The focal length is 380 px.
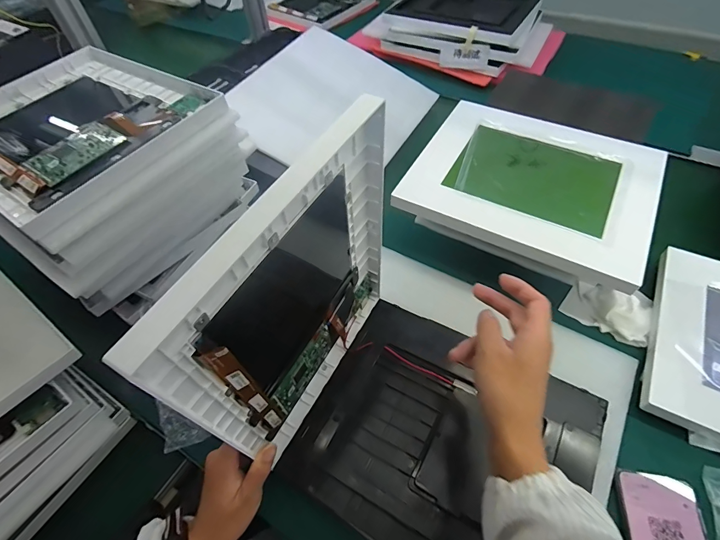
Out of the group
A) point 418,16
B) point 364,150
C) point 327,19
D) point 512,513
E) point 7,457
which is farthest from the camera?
point 327,19

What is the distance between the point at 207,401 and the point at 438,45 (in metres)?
0.869

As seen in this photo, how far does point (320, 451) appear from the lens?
42.3 cm

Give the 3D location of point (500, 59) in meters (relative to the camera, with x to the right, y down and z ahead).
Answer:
(0.300, -0.450, 0.819)

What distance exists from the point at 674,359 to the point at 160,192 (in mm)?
625

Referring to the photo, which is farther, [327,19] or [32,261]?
[327,19]

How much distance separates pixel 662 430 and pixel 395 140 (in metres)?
0.599

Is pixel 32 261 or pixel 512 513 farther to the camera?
pixel 32 261

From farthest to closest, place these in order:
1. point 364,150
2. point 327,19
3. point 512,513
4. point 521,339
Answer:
point 327,19 > point 364,150 > point 521,339 > point 512,513

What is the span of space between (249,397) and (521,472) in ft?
0.689

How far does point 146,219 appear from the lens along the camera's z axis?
44.3 cm

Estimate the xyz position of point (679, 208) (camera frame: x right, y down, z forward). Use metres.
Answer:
(0.617, -0.118, 0.741)

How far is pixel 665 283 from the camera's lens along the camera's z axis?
0.504 meters

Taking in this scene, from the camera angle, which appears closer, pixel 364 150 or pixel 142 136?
pixel 364 150

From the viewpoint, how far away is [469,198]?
504mm

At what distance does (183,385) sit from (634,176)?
568 millimetres

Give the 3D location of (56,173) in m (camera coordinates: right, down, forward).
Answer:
(-0.318, -0.101, 0.401)

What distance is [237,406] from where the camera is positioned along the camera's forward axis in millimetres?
319

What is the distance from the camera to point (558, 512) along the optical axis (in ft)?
0.760

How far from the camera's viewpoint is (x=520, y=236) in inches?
18.82

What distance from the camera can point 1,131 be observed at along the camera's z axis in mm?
524

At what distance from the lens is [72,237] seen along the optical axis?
39.0 centimetres

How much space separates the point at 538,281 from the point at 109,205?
0.548 metres
